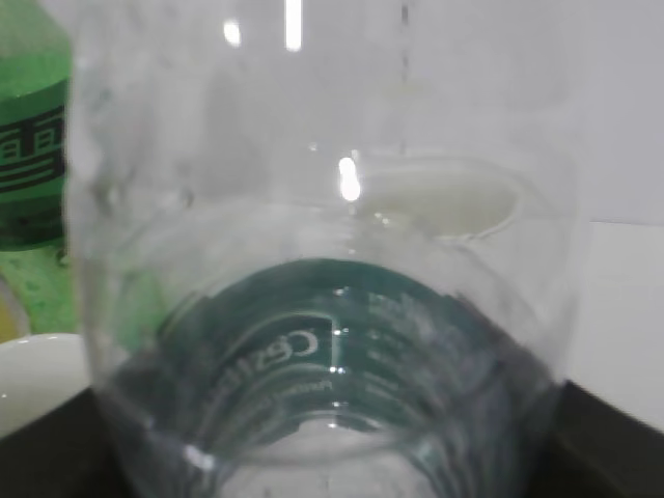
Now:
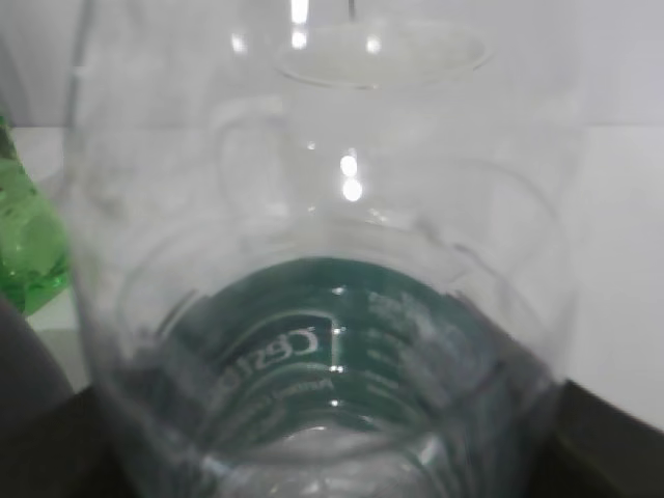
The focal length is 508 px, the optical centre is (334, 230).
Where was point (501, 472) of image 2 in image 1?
on the gripper
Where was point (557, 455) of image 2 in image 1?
on the gripper
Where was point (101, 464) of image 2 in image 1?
on the gripper
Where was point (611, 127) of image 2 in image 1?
[624, 224]
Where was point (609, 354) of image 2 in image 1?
hidden
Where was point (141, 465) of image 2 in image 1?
on the gripper
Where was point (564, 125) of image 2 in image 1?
[583, 218]
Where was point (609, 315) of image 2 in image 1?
hidden
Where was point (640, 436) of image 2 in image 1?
on the gripper
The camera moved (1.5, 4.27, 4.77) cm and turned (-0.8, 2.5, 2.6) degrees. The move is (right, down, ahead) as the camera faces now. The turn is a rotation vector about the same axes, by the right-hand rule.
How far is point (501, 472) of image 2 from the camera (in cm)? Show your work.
Match in image 1: it moves with the camera, so can't triangulate
Depth ~ 7.8 cm
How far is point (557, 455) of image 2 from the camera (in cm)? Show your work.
Match in image 1: it moves with the camera, so can't triangulate
Depth ~ 6.1 cm
